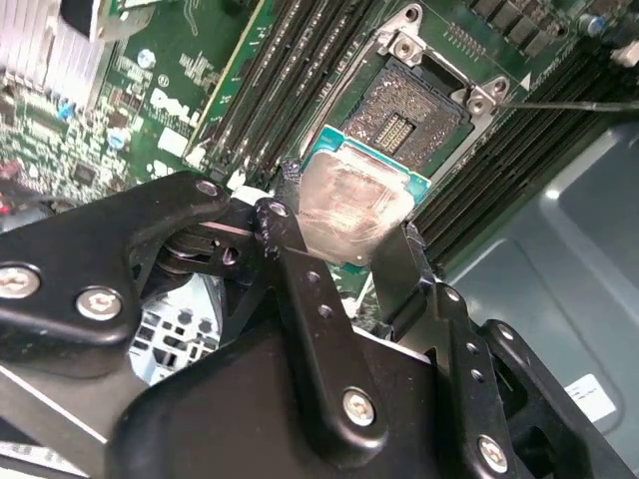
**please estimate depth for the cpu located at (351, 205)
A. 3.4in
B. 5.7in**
B

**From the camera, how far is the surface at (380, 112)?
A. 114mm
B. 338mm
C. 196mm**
C

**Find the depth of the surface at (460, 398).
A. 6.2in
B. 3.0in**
B

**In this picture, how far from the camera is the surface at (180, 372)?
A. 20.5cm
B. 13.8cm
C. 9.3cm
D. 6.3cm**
D

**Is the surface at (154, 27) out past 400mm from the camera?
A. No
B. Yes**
A

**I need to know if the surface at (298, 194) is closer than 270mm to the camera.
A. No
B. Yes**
B

